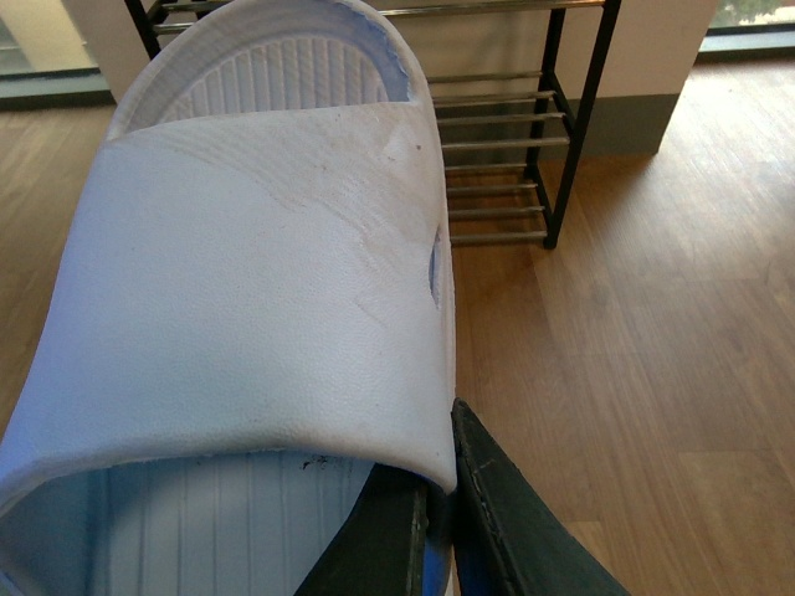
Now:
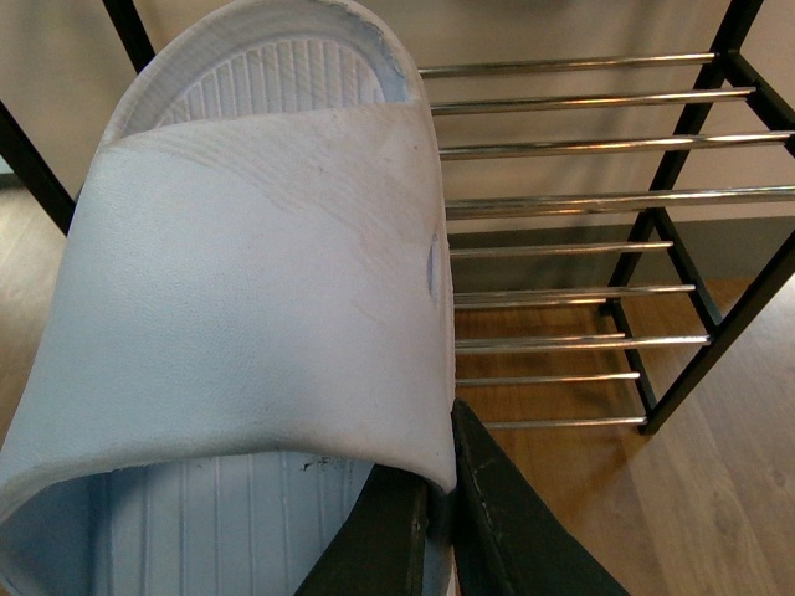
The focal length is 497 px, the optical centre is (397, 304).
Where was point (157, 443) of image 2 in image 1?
[158, 438]
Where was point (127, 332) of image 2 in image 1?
[128, 323]
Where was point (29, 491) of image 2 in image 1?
[27, 485]
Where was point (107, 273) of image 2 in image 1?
[108, 264]
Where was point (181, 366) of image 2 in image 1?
[184, 359]
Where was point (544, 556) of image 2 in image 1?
on the gripper
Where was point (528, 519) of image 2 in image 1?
on the gripper
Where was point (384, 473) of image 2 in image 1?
on the gripper
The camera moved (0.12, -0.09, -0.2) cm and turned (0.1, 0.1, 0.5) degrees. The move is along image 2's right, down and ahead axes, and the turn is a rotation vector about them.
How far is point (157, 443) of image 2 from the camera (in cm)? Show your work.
In image 1: (158, 438)
Lens distortion: small
With the camera's turn undone = (158, 438) rotated by (-0.1, -0.1, -0.5) degrees = (158, 441)
Shift in y = 441 - 443 = -2 px, too small to triangulate
Estimated depth ≈ 6.7 cm
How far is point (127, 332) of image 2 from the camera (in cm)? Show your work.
In image 1: (128, 323)
Lens distortion: small
With the camera's turn undone = (128, 323) rotated by (-0.1, -0.1, -0.5) degrees = (127, 326)
Shift in y = 326 - 332 = -6 px, too small to triangulate
Estimated depth ≈ 7.6 cm
